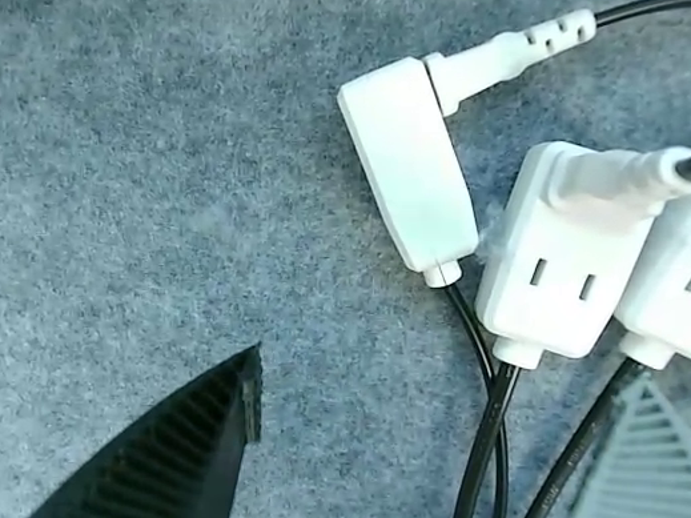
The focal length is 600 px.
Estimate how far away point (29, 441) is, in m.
0.226
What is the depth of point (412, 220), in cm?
15.6
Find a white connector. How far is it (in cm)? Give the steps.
Position in the image: (511, 44)
Edge pixels: (434, 86), (595, 31)
Span in the image = sqrt((595 - 434)^2 + (86 - 31)^2) = 170 px
Physical span: about 4.3 cm
Depth = focal length * physical span / span in the image = 600 * 4.3 / 170 = 15.2 cm
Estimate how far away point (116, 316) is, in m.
0.211
